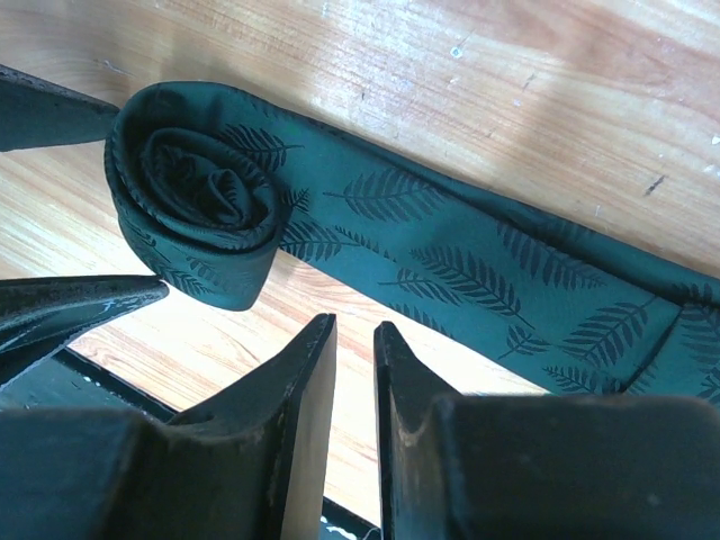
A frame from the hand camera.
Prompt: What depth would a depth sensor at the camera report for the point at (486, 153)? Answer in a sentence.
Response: From the viewpoint of this photo, the point at (486, 153) is 141 millimeters away.

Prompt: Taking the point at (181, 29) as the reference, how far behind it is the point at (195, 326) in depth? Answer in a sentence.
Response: Along the optical axis, the point at (195, 326) lies beyond the point at (181, 29) by 86 millimeters.

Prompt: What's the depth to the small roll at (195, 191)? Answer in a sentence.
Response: The image puts the small roll at (195, 191) at a depth of 157 millimeters.

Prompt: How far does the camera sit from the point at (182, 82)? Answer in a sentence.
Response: Seen from the camera, the point at (182, 82) lies at a depth of 151 millimeters.

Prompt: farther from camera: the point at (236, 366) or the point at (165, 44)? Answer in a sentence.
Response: Of the point at (236, 366) and the point at (165, 44), the one with the larger depth is the point at (236, 366).

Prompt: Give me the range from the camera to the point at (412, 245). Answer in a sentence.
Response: As far as I can tell, the point at (412, 245) is 155 millimeters from the camera.

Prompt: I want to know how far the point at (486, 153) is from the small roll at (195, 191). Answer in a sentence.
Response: The segment joining the point at (486, 153) and the small roll at (195, 191) has a length of 92 millimeters.

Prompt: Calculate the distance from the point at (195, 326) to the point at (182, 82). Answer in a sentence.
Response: distance from the point at (195, 326) to the point at (182, 82) is roughly 130 millimeters

